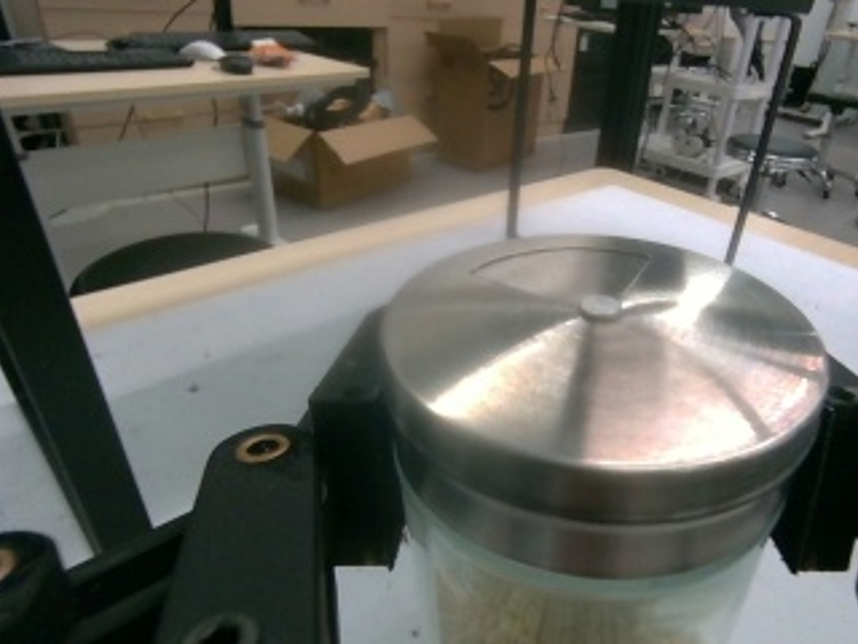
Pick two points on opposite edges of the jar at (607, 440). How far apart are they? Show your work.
Actual size ~ 5.1 cm
Edges: (395, 440), (811, 440)
Apparent size = 811 - 395 = 416 px
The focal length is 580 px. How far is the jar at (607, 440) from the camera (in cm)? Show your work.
Depth = focal length * actual size / apparent size = 580 * 5.1 / 416 = 7.1 cm
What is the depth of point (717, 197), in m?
2.686
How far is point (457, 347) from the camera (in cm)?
7.8
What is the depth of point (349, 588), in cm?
22.2
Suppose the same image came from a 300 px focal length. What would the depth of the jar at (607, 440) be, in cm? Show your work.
Depth = focal length * actual size / apparent size = 300 * 5.1 / 416 = 3.7 cm
